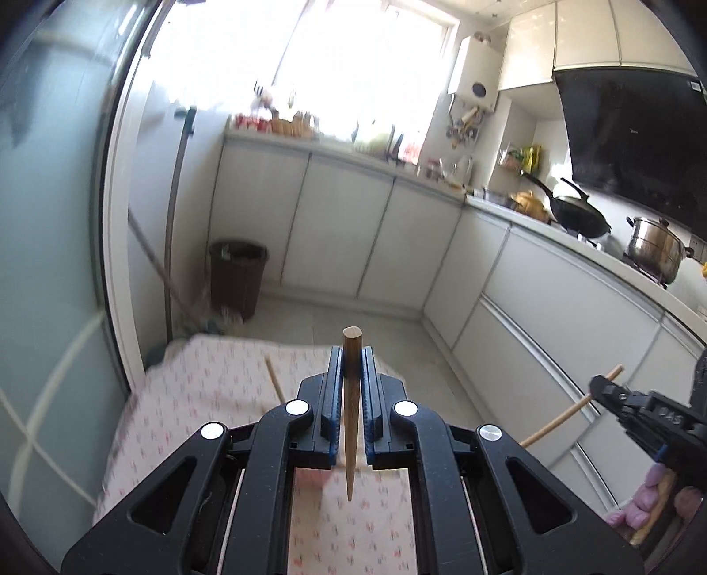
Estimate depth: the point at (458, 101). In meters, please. 1.45
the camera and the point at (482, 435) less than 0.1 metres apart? yes
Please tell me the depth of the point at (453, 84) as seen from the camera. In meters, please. 1.35
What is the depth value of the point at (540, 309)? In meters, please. 0.76
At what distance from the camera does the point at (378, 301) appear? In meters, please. 1.48
